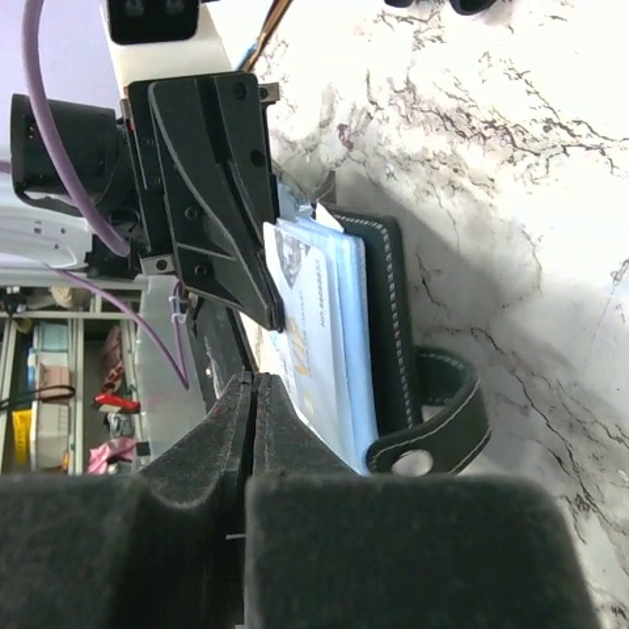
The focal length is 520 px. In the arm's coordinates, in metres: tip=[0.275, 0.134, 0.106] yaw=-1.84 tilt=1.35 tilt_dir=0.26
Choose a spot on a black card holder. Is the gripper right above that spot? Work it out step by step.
Black card holder: pixel (413, 376)
Where the gripper would land: (389, 383)
Gap right in the image ≈ 0.008 m
Gap up in the image ≈ 0.002 m
Image right, in the arm's axes = (cos(yaw), sin(yaw)) = (cos(-1.84), sin(-1.84)) = (-0.266, -0.964)
Image up, in the arm's axes = (-sin(yaw), cos(yaw)) = (0.964, -0.266)
Move = gap right × image right + gap up × image up = 0.008 × (-0.266, -0.964) + 0.002 × (0.964, -0.266) = (0.000, -0.008) m
Goal = tip + move = (0.275, 0.134) + (0.000, -0.008) = (0.275, 0.126) m
Length of the move = √(0.000² + (-0.008)²) = 0.008 m
Lined up (within 0.02 m)? 0.008 < 0.02, so yes
